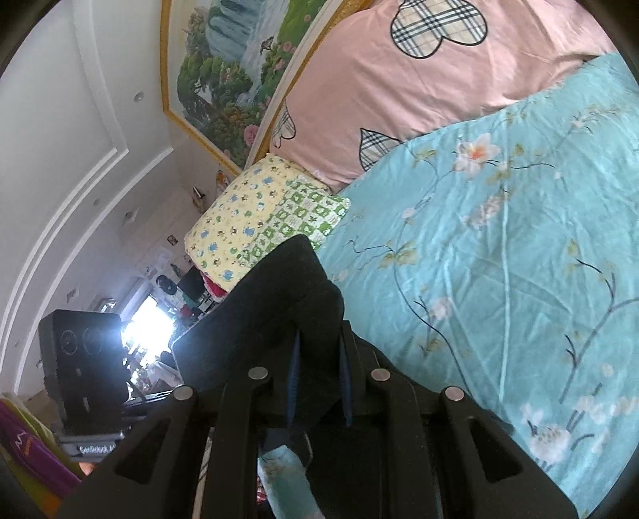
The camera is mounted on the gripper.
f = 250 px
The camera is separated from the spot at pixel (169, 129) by 172.7 cm.
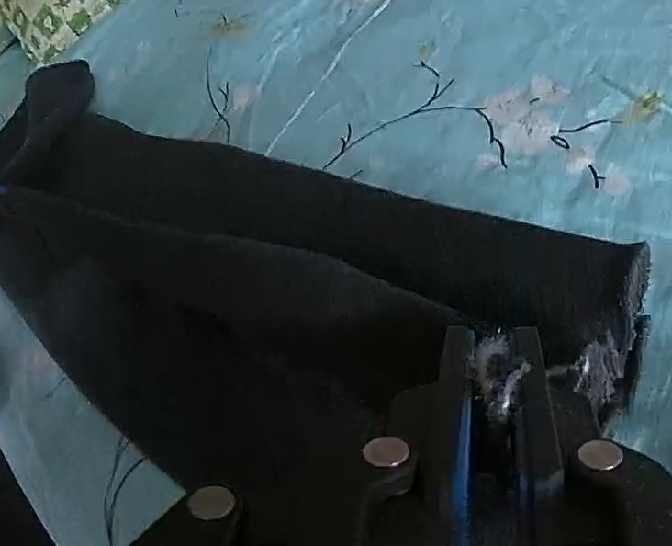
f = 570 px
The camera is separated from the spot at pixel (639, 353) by 13.7 cm.
